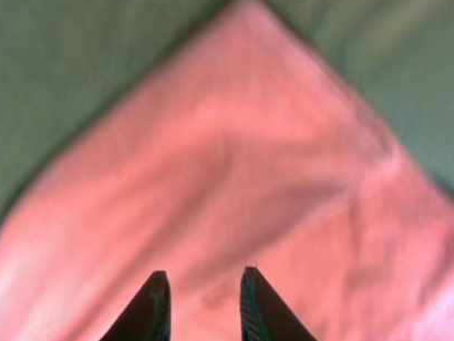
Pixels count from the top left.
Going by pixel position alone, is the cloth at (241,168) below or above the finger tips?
above
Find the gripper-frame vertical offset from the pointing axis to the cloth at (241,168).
down by 2.2cm
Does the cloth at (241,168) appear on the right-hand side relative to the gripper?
yes
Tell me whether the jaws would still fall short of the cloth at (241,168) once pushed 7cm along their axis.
yes
